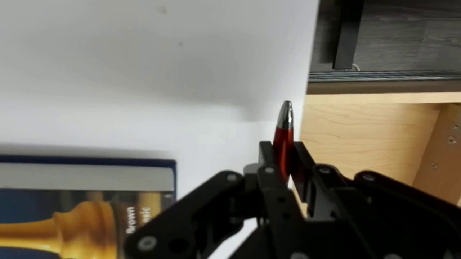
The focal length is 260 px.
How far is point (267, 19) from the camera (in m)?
0.18
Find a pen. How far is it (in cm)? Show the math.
Location: (284, 138)
Edges: (273, 139), (293, 141)
Apparent span = sqrt((293 - 273)^2 + (141 - 139)^2) = 20 px
Real span: about 1.2 cm
Depth = focal length * real span / apparent span = 260 * 1.2 / 20 = 15.6 cm
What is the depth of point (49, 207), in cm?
18.3
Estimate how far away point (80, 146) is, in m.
0.21
